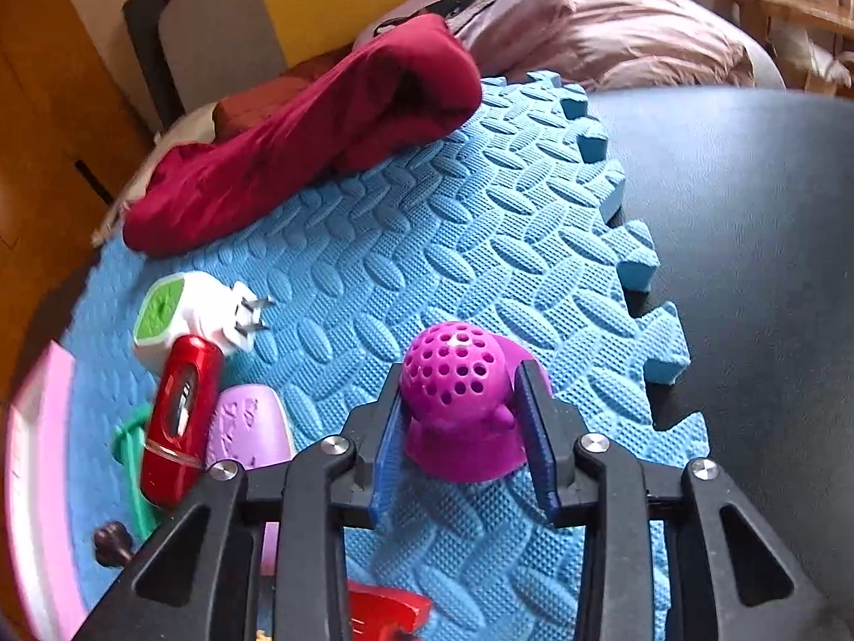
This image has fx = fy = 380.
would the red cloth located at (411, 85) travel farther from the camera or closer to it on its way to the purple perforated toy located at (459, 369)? closer
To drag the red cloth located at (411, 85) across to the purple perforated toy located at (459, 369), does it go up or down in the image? down
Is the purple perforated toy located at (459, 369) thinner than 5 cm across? yes
